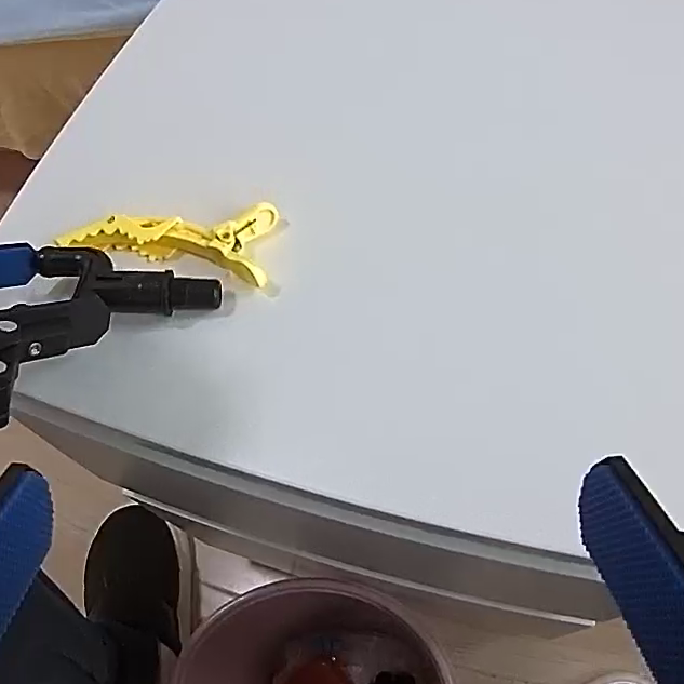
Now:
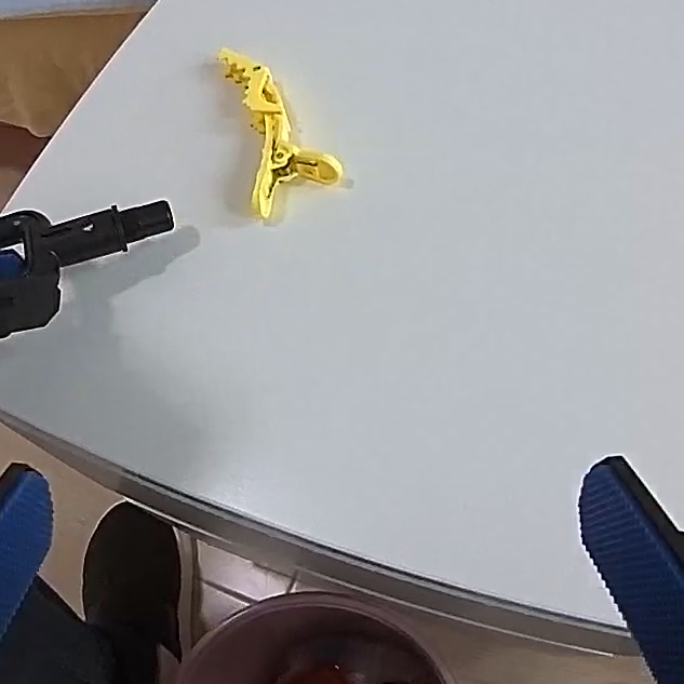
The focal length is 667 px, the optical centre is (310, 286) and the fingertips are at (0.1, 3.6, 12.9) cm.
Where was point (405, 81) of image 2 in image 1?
[372, 97]
